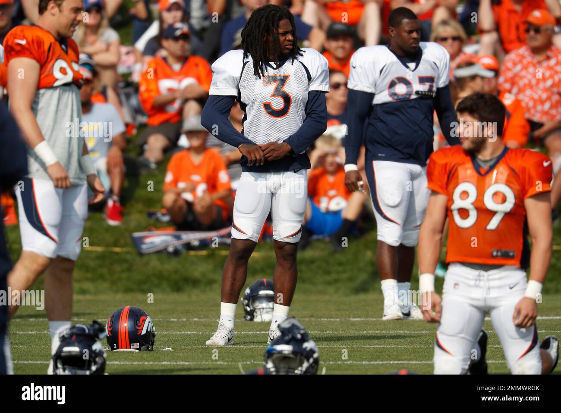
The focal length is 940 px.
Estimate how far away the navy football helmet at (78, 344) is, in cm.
479.7
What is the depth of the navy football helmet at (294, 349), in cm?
475.4
